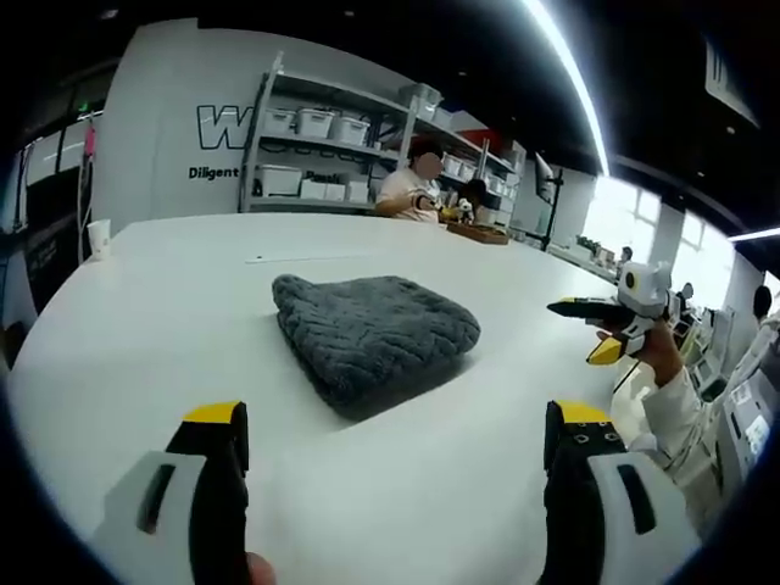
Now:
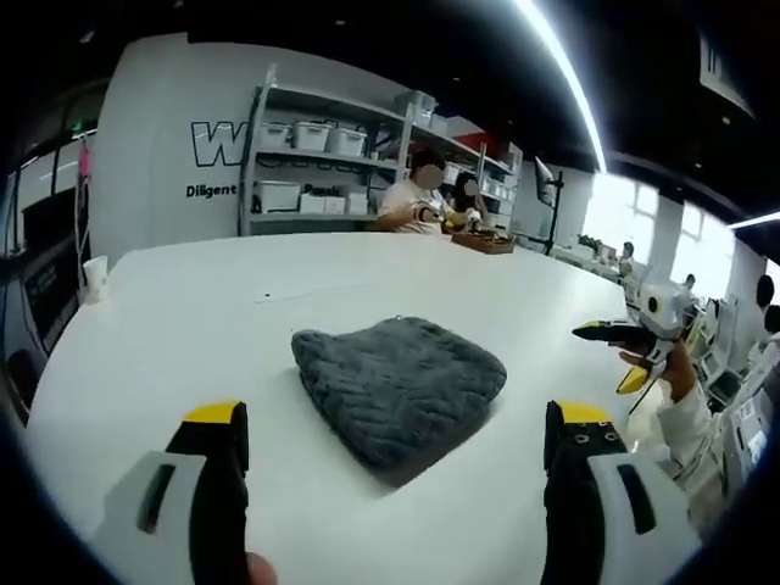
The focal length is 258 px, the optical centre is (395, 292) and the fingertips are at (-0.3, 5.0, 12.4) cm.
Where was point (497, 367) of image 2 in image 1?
[469, 319]
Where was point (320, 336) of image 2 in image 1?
[299, 280]
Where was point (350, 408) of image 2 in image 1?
[316, 336]
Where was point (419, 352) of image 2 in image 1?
[394, 301]
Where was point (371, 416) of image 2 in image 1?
[336, 343]
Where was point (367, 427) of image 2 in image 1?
[330, 352]
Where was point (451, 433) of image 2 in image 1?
[418, 371]
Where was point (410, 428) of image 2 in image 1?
[372, 357]
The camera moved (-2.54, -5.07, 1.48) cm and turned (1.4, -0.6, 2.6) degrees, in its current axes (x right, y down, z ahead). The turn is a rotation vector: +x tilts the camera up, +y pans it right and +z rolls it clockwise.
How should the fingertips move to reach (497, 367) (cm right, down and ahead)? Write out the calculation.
Match in image 1: (469, 319)
Lens distortion: too large to triangulate
Depth ≈ 26.5 cm
Right of the camera ≈ 11.6 cm
Down from the camera ≈ 8.5 cm
Offset = (right, down, depth) - fingertips = (11.6, 8.5, 26.5) - (-0.3, 5.0, 12.4) = (11.9, 3.5, 14.1) cm
Between the fingers? no
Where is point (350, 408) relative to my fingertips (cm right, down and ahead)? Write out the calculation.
Match in image 1: (316, 336)
Lens distortion: too large to triangulate
Depth ≈ 19.7 cm
Right of the camera ≈ -3.7 cm
Down from the camera ≈ 9.7 cm
Offset = (right, down, depth) - fingertips = (-3.7, 9.7, 19.7) - (-0.3, 5.0, 12.4) = (-3.4, 4.7, 7.3) cm
Between the fingers? no
